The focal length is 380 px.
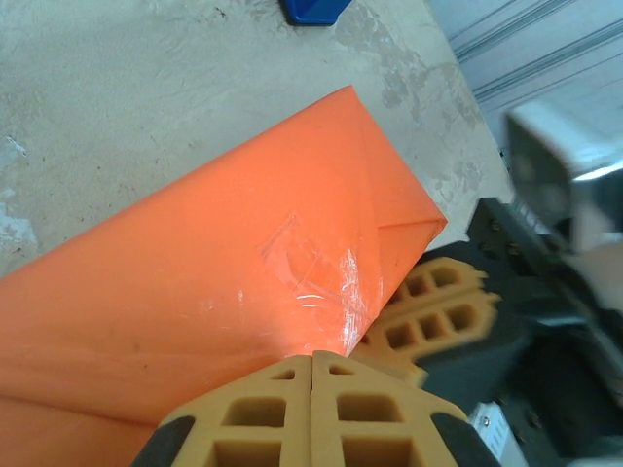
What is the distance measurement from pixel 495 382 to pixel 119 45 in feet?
0.914

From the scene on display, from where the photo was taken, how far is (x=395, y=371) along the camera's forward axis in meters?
0.135

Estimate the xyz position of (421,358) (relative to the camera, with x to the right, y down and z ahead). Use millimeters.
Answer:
(40, 45, 135)

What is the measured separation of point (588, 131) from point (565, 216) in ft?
0.089

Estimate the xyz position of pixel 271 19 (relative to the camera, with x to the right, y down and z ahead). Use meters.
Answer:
(-0.032, -0.185, 0.330)

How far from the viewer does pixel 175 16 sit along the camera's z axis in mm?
270

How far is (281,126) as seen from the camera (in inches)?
4.67

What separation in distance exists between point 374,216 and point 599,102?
74mm

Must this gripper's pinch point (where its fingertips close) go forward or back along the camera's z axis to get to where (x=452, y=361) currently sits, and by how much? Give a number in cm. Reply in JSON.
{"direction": "forward", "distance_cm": 3.7}

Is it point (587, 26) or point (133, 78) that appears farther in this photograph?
point (587, 26)

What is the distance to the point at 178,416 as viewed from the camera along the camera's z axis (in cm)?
6.4

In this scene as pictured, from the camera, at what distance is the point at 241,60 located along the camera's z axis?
30.1cm

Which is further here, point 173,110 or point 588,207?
point 173,110

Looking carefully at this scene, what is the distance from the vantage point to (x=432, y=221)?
150 millimetres

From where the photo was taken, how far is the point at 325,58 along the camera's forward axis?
0.367m

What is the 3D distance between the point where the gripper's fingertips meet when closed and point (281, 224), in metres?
0.038

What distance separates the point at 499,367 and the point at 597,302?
42mm

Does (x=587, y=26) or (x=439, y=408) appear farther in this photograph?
(x=587, y=26)

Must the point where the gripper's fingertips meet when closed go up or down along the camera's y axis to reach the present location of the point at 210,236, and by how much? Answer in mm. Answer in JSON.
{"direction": "up", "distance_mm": 33}

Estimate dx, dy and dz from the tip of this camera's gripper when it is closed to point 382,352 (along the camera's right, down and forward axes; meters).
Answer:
(0.027, 0.011, 0.048)

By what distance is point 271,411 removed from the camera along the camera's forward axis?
0.237 ft

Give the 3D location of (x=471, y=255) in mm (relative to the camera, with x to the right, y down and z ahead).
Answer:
(69, 10, 159)

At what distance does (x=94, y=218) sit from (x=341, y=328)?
0.171 metres

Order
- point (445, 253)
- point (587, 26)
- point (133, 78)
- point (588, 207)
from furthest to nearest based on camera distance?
point (587, 26) → point (133, 78) → point (445, 253) → point (588, 207)

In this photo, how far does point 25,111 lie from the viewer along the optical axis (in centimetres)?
20.2

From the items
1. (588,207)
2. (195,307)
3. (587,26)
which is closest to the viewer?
(195,307)

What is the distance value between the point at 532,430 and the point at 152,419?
14.7cm
